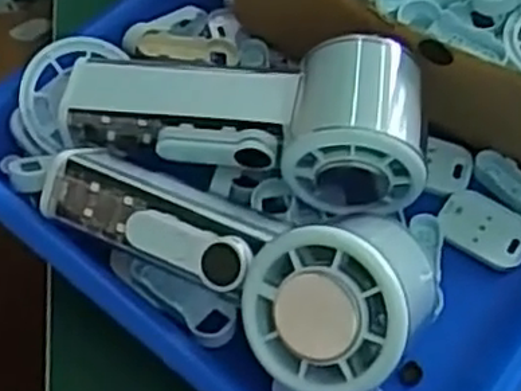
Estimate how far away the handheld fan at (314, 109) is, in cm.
36.0
